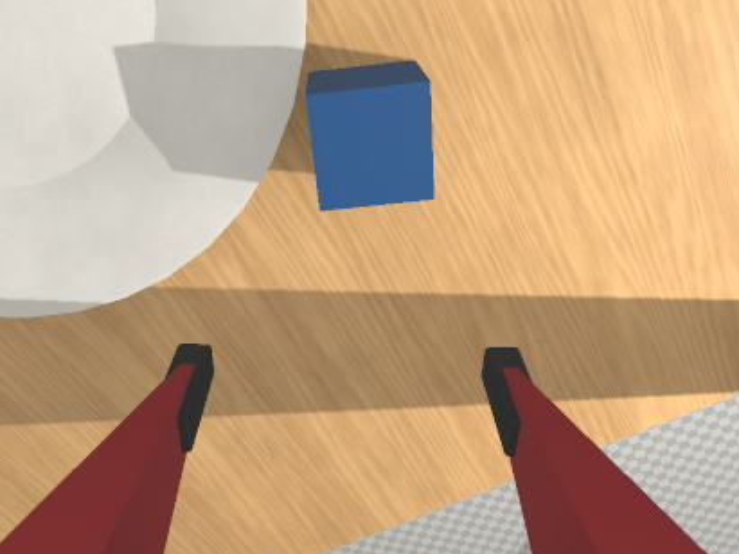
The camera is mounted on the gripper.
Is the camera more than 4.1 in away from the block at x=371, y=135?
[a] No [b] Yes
[b]
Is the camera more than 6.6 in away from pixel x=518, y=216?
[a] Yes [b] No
[a]
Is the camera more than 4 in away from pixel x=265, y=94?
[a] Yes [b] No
[a]
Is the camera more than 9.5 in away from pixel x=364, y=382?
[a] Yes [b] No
[a]
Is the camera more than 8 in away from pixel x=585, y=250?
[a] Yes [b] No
[a]
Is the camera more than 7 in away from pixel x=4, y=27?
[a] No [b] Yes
[b]
